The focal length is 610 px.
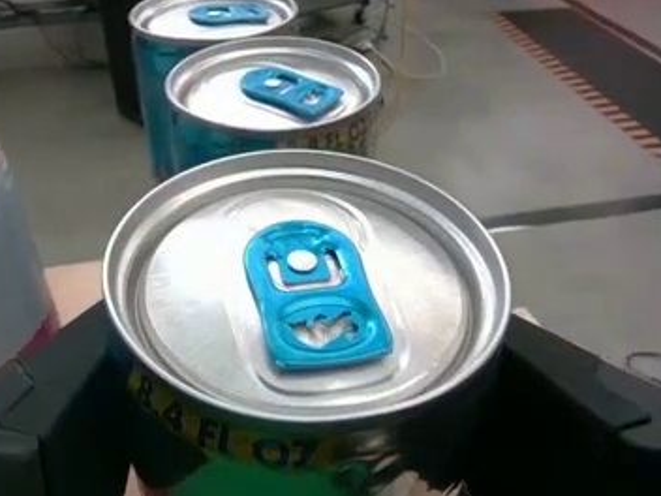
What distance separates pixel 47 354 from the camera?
73 millimetres

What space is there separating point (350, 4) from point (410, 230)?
3.330 metres

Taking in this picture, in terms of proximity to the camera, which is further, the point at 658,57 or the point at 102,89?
the point at 658,57

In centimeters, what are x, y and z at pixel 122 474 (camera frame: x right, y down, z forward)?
(-2.9, 3.2, 8.4)

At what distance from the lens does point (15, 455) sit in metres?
0.052

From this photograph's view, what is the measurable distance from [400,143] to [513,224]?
551 mm

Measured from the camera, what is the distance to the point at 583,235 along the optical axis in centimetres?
193.3

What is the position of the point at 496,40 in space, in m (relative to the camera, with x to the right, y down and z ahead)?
(0.796, -1.012, 3.041)

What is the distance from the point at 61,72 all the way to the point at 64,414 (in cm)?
293.3

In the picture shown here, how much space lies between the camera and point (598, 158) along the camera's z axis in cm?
226.9

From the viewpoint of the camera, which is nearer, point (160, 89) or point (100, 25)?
point (160, 89)

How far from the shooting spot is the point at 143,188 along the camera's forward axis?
194.8 cm

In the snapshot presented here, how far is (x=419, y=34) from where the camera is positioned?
3077 millimetres

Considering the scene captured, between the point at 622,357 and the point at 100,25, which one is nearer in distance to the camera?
the point at 622,357

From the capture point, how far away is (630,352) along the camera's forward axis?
1.595 metres

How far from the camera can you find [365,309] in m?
0.078

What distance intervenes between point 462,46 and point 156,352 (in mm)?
3138

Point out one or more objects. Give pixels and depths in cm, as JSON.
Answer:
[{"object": "blue-tabbed canned beverage", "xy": [301, 301], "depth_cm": 7.7}]
